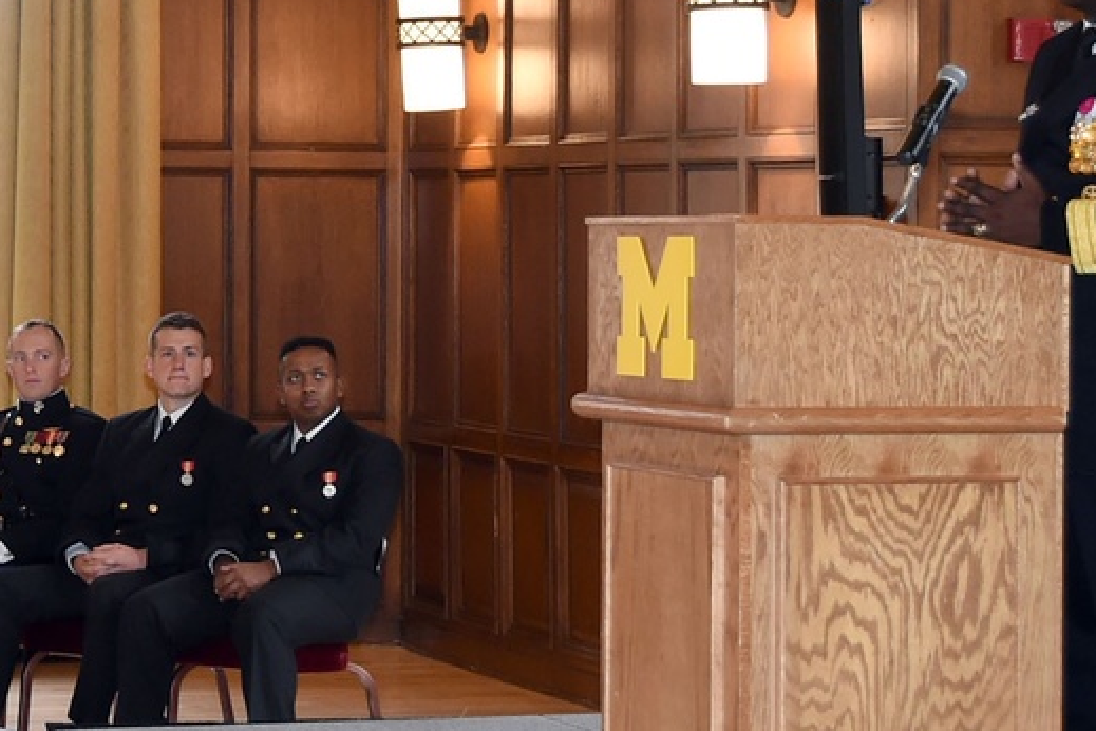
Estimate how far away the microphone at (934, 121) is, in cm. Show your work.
Opposite edges: (958, 65), (905, 166)
Physical size across the view ~ 15.6 cm
Size in the image = sqrt((958 - 905)**2 + (166 - 65)**2) = 114 px
Focal length ~ 2920 px
Depth = focal length * physical size / size in the image = 2920 * 15.6 / 114 = 399.6 cm
